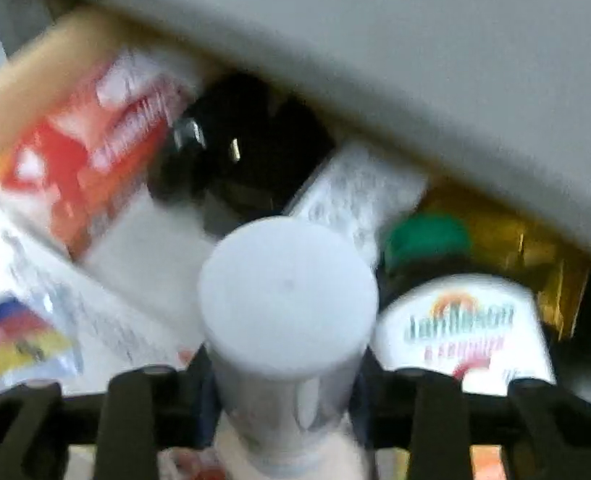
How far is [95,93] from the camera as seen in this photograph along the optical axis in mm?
280

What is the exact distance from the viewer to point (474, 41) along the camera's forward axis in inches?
6.52

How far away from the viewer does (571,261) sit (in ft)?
0.721

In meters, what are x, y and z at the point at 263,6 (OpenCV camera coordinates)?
(-0.010, -0.077, 0.167)

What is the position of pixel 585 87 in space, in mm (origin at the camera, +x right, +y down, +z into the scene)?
(99, -51, 158)

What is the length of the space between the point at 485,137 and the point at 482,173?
0.037 feet

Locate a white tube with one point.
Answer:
[287, 296]

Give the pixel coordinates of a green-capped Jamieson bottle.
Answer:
[459,326]

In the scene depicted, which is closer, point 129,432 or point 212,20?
point 129,432

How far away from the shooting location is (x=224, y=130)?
24.6 centimetres

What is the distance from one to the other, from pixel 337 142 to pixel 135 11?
4.76 inches

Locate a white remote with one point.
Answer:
(359, 188)

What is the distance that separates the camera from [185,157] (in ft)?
0.802

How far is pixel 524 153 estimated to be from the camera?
0.139m

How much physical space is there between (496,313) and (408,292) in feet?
0.115

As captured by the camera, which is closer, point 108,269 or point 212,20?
point 212,20

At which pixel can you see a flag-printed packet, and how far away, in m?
(4, 334), 0.214 m

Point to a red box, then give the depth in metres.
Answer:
[83,159], 0.260 metres

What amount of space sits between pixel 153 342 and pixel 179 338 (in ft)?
0.040

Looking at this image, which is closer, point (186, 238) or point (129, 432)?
point (129, 432)

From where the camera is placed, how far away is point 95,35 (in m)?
0.269

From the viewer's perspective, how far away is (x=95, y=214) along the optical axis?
249mm
